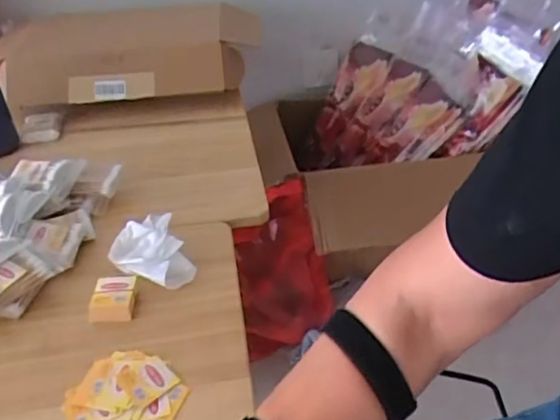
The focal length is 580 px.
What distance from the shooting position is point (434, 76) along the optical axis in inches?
46.24

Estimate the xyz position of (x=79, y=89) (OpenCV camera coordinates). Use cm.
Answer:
(-33.0, -19.8, 94.0)

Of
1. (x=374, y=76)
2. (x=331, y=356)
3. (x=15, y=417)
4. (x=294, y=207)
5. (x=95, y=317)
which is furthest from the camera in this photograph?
(x=374, y=76)

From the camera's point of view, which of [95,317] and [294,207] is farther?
[294,207]

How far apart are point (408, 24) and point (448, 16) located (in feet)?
0.282

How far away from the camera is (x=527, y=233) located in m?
0.271

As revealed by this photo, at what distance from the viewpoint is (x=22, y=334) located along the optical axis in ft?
1.848

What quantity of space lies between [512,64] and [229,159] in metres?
0.631

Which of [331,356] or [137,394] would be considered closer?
[331,356]

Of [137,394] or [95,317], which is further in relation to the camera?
[95,317]

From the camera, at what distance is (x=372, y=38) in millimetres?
1316

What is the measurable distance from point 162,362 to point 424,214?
772mm

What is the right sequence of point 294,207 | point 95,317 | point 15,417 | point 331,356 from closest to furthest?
point 331,356 < point 15,417 < point 95,317 < point 294,207

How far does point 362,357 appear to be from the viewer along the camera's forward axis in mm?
342

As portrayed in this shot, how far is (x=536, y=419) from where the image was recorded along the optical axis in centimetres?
43.9

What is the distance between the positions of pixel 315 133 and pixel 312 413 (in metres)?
1.119

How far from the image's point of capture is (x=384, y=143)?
121.2 cm

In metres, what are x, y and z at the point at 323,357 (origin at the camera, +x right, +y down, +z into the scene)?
(0.025, 0.086, 0.338)

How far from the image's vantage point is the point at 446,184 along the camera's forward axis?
1.169 m

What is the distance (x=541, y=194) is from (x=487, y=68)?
3.176 feet

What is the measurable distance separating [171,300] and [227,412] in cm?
14.6

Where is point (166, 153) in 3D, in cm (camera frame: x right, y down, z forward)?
(-16.5, -8.2, 83.3)

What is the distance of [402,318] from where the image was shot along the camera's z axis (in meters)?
0.338
